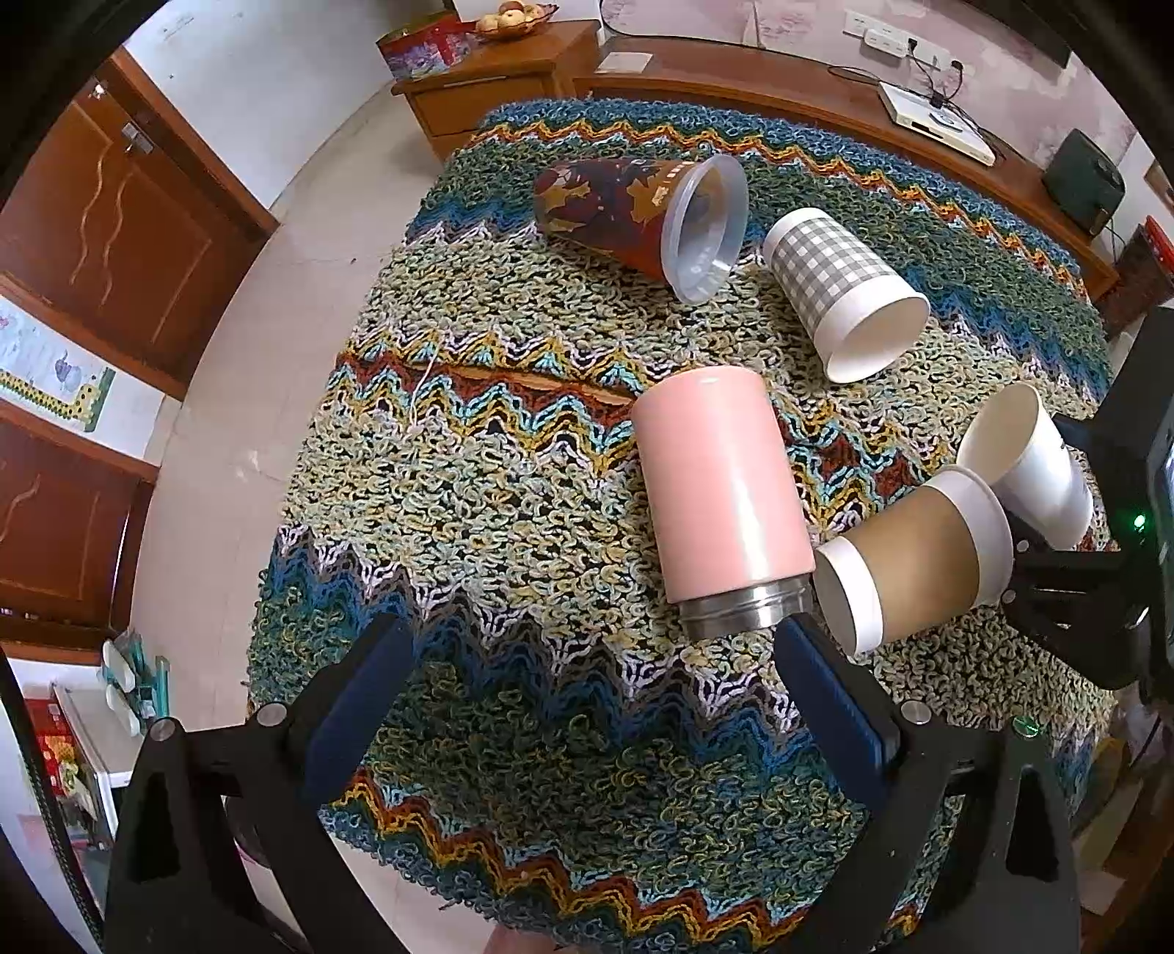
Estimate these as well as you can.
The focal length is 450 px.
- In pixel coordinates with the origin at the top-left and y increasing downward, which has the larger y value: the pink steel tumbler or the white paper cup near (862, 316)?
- the pink steel tumbler
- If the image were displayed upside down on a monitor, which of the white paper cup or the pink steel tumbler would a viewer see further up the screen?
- the pink steel tumbler
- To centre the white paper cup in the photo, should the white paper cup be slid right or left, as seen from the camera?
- left
